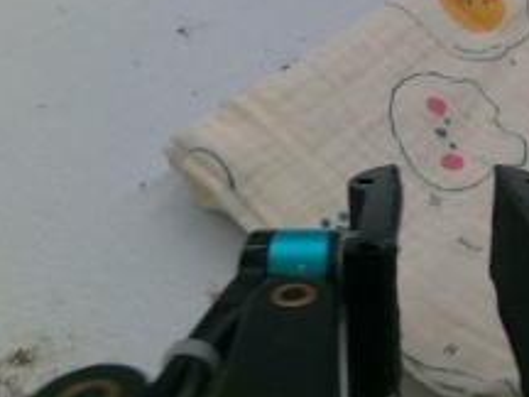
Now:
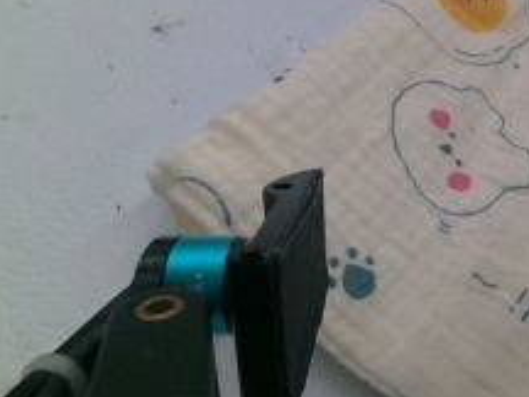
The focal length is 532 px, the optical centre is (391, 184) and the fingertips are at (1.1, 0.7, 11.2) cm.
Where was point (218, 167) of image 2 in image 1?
[224, 139]
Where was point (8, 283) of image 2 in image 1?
[42, 247]
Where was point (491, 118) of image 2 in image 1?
[485, 108]
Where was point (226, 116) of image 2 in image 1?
[235, 97]
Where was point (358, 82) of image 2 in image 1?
[360, 71]
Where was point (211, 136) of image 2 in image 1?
[221, 114]
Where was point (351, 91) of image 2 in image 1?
[352, 79]
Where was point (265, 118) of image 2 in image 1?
[270, 99]
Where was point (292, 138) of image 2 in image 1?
[294, 116]
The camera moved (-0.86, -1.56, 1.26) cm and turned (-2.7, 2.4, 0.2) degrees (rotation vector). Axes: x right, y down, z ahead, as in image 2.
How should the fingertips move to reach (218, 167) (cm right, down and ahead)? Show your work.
Same point in image 1: (224, 139)
Lens distortion: small
With the camera's turn undone = (224, 139) rotated by (2.7, -2.4, -0.2) degrees = (198, 113)
Disparity in y = 113 - 167 = -54 px
Pixels from centre = 113 - 184 = -71 px
Depth = (focal length × move down - pixels from centre × move ahead) / disparity = (532 × (-1.56) - (-71) × 1.26) / (-54) = (-829.92 - (-89.46)) / (-54) = -740.46 / (-54) = 13.7 cm
Right of the camera = (x - centre x) × depth / focal length = (218 - 391) × 13.7 / 532 = -4.5 cm
Down from the camera = (y - centre y) × depth / focal length = (167 - 184) × 13.7 / 532 = -0.4 cm
From the fingertips = (right, down, depth) - fingertips = (-4.5, -0.4, 13.7) - (1.1, 0.7, 11.2) = (-5.6, -1.1, 2.5) cm
Between the fingers? no
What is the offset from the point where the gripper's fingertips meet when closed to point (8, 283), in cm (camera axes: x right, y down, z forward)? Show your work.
Same point in image 1: (42, 247)
Lens distortion: small
With the camera's turn undone = (42, 247) rotated by (2.7, -2.4, -0.2) degrees = (11, 224)
Disparity in y = 224 - 283 = -59 px
Pixels from centre = 224 - 184 = 40 px
Depth = (focal length × move down - pixels from centre × move ahead) / disparity = (532 × (-1.56) - 40 × 1.26) / (-59) = (-829.92 - 50.4) / (-59) = -880.32 / (-59) = 14.9 cm
Right of the camera ≈ -10.9 cm
Down from the camera ≈ 2.8 cm
From the fingertips = (right, down, depth) - fingertips = (-10.9, 2.8, 14.9) - (1.1, 0.7, 11.2) = (-12.0, 2.1, 3.7) cm
Between the fingers? no
